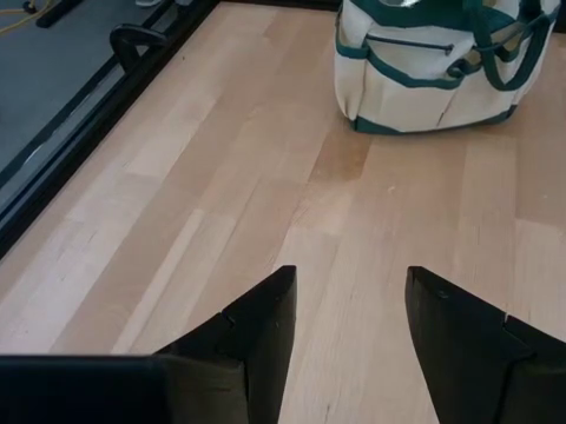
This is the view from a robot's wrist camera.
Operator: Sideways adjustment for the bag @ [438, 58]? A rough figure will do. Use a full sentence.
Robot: To be in line with the bag, the fingertips should slide 9 centimetres right.
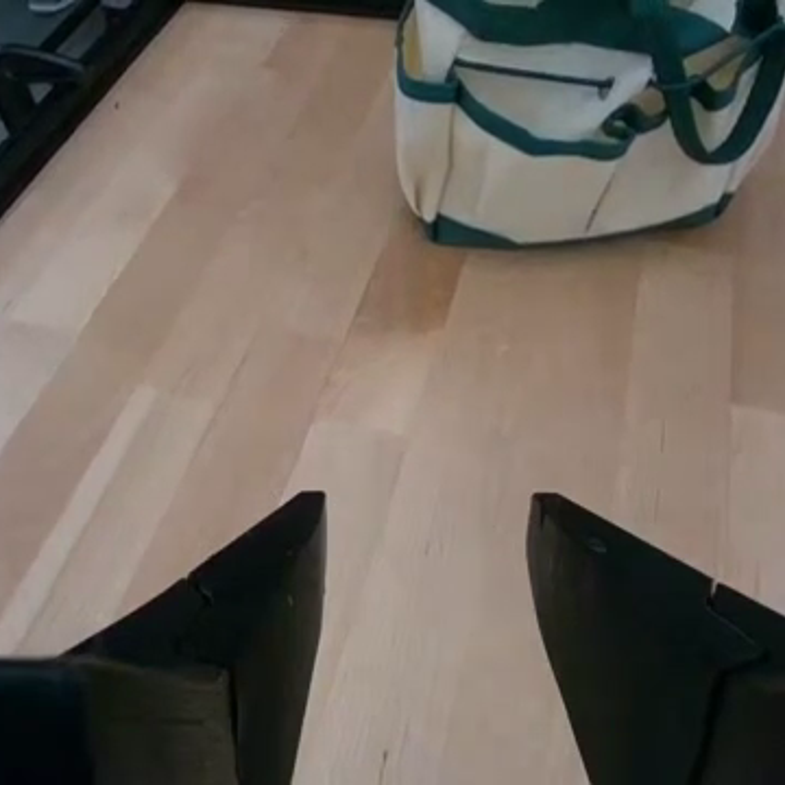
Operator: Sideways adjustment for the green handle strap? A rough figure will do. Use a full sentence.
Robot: To be in line with the green handle strap, the fingertips should slide 17 centimetres right.
